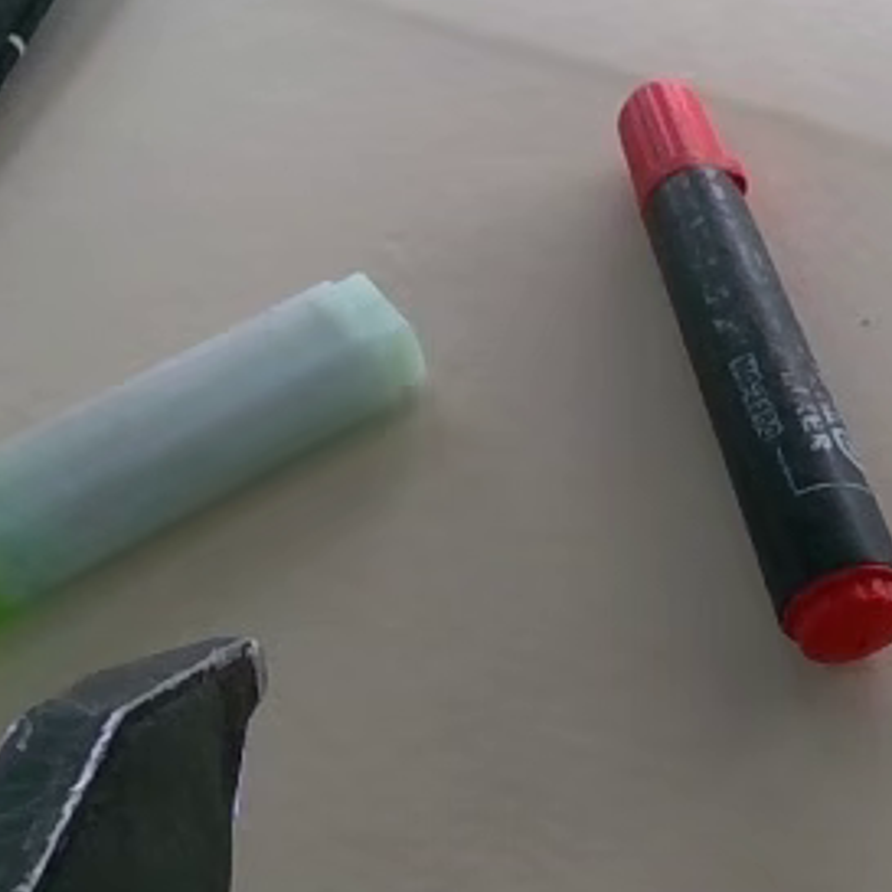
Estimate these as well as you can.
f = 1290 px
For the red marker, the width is 1.7 cm.
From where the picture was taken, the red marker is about 16.2 cm away.
